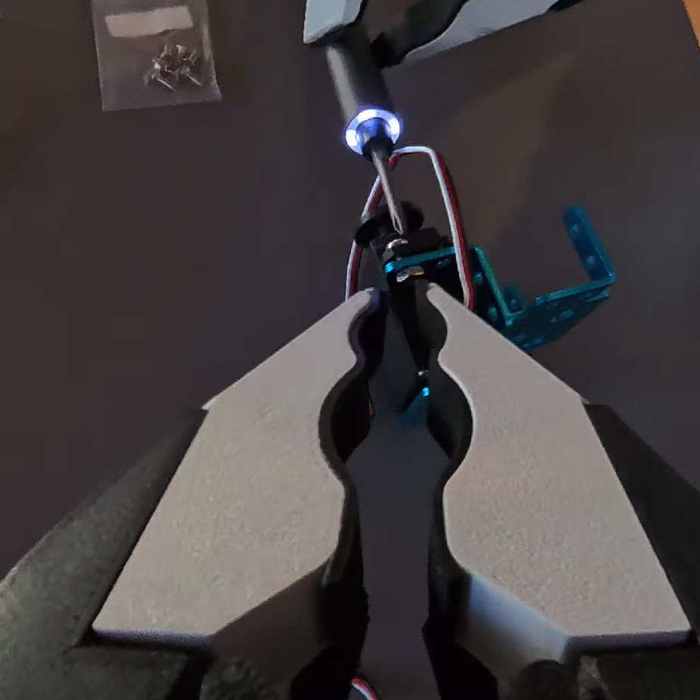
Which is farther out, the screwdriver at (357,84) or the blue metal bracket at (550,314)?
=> The screwdriver is further away.
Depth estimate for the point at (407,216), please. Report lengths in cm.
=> The depth is 16.4 cm.
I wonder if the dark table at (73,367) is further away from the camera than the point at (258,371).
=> yes
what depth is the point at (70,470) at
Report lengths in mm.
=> 180 mm.
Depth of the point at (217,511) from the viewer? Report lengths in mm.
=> The point at (217,511) sits about 80 mm away.
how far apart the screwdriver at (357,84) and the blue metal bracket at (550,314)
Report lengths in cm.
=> Around 8.8 cm, point to point.
